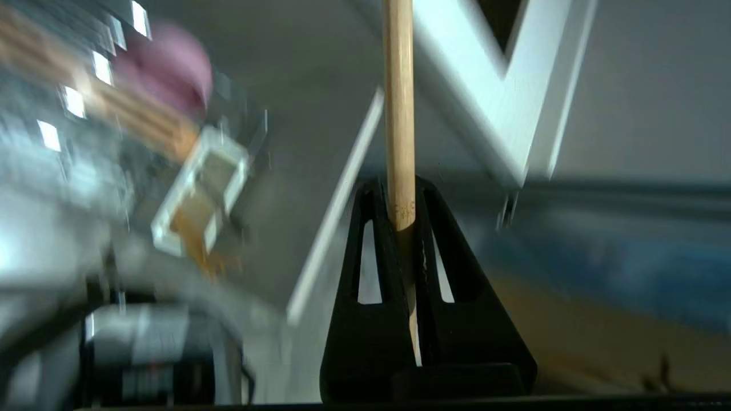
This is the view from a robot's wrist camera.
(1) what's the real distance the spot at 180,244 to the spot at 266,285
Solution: 18.0 cm
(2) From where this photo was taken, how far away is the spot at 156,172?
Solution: 55.3 cm
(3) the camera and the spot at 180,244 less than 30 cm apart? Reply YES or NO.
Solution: NO
